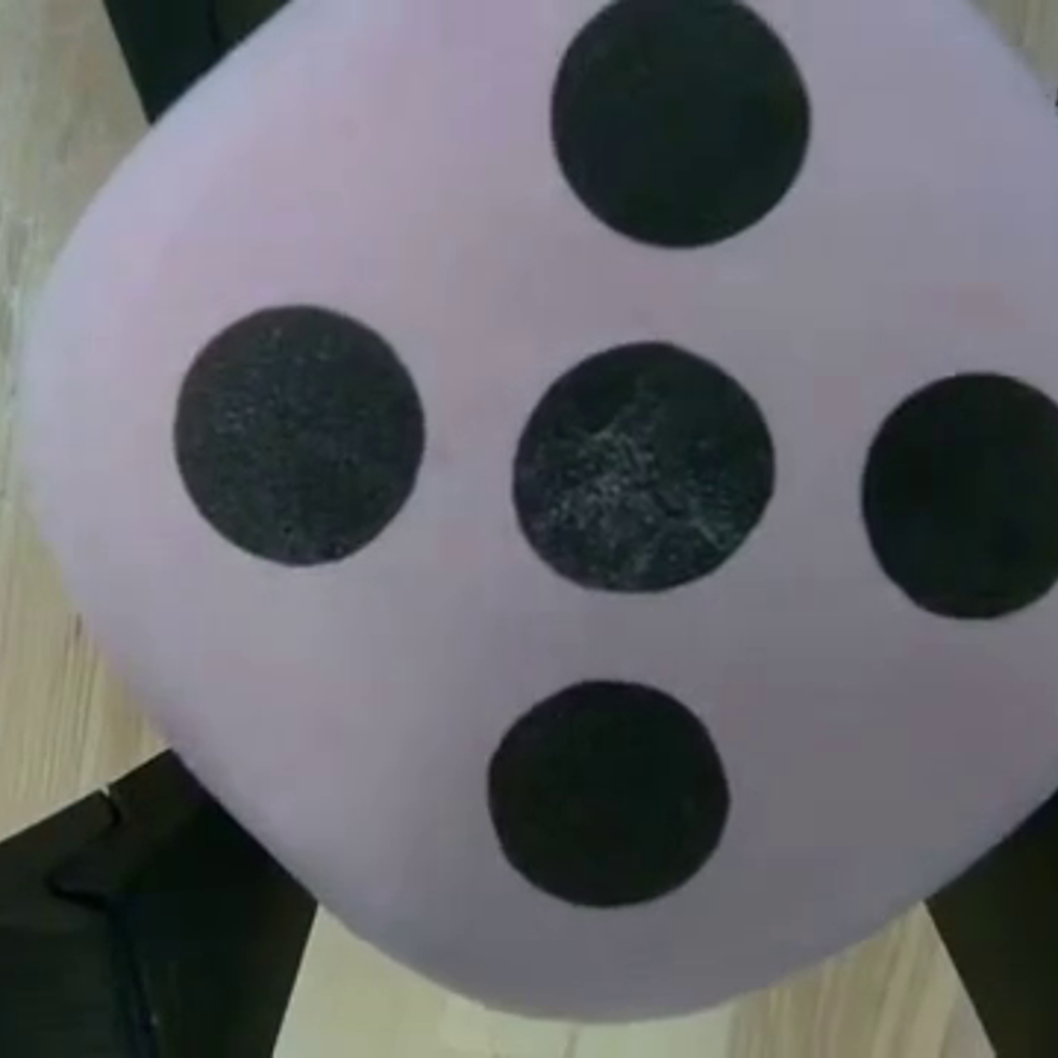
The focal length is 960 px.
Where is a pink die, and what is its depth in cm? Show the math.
Pixel: (612, 456)
Endpoints: (191, 763), (1057, 114)
Span in the image = √((1057 - 191)² + (763 - 114)²) = 1082 px
Real span ≈ 7.5 cm
Distance = focal length · real span / span in the image = 960 · 7.5 / 1082 = 6.7 cm
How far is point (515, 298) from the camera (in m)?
0.063
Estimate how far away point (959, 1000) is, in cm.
16.0
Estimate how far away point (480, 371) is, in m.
0.064
